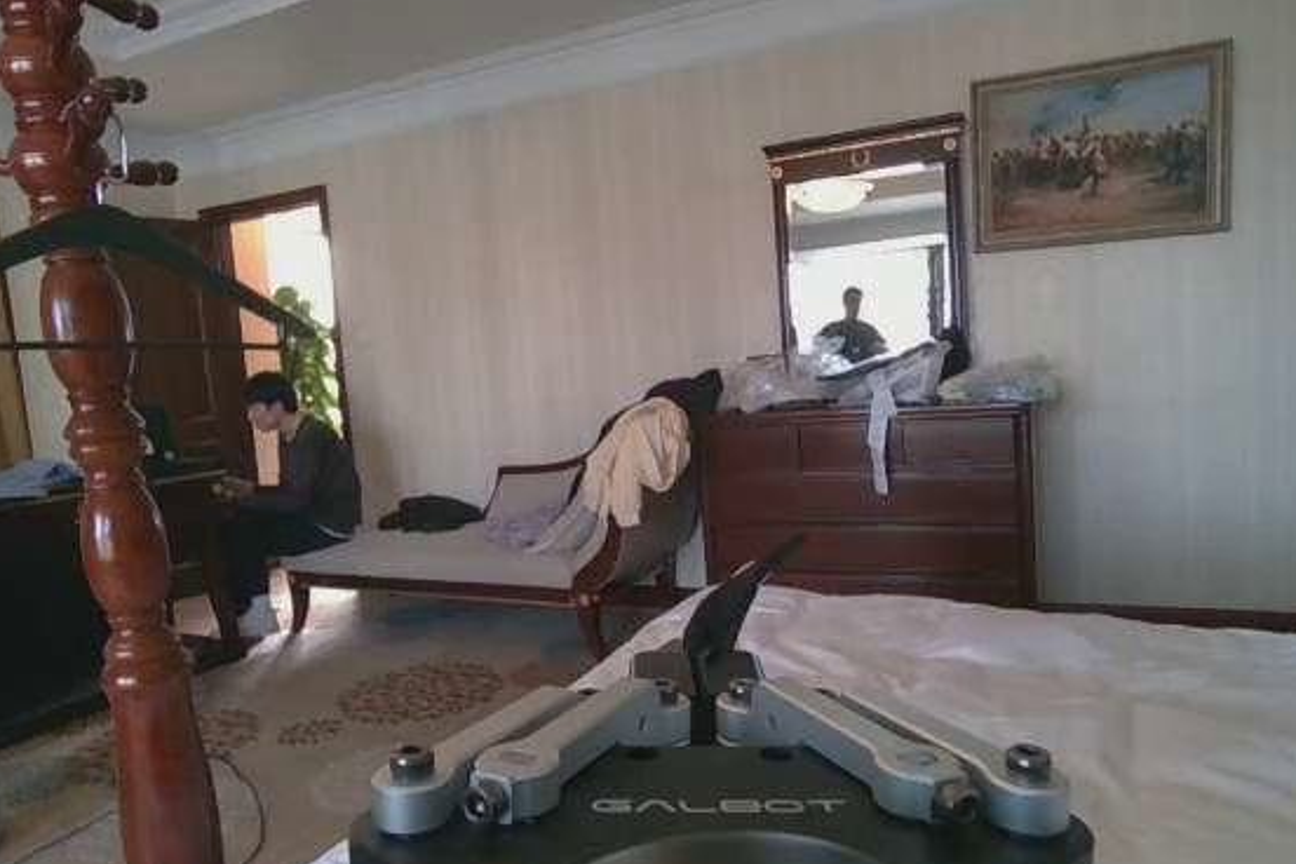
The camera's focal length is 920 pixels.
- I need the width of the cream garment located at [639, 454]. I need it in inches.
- 11.7in
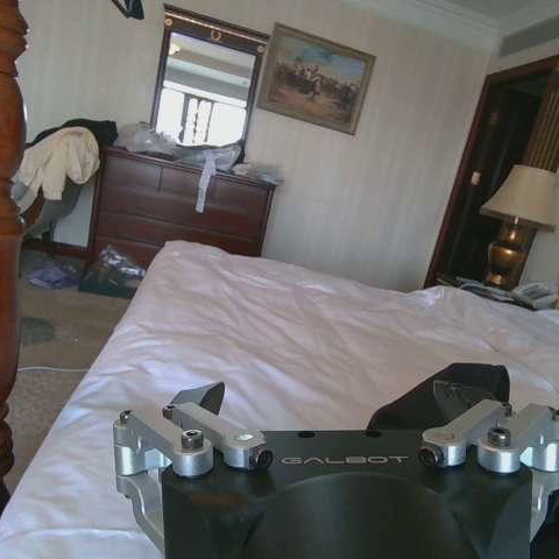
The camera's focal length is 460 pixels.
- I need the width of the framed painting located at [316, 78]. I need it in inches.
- 31.6in
